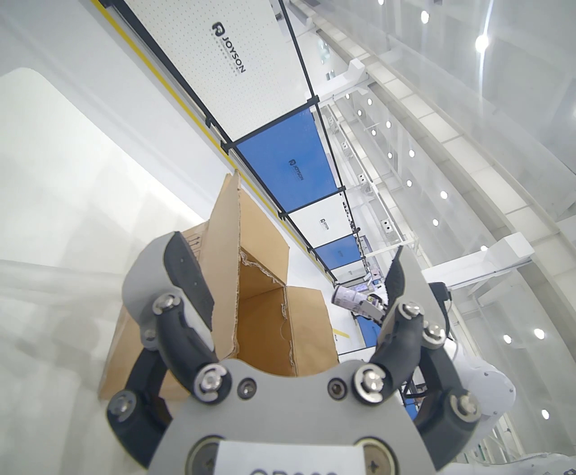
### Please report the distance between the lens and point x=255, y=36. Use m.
1.71m

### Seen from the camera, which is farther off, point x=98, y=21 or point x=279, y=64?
point x=279, y=64

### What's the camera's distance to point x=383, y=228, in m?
6.46m

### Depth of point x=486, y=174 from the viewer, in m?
4.25m

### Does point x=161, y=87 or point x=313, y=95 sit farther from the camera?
point x=313, y=95

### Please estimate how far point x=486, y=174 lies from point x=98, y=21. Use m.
6.16m

